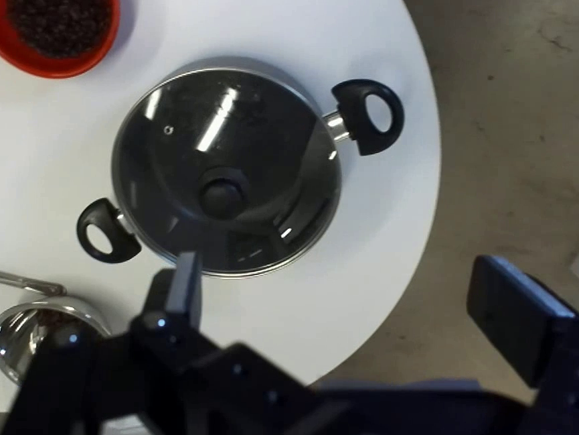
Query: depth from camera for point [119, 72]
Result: 57.3 cm.
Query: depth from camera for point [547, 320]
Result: 13.2 cm.
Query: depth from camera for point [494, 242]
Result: 162.2 cm.
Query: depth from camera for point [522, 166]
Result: 149.8 cm.
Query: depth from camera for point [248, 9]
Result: 54.4 cm.
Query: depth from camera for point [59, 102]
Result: 58.8 cm.
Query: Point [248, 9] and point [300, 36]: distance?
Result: Somewhere around 6.5 cm.
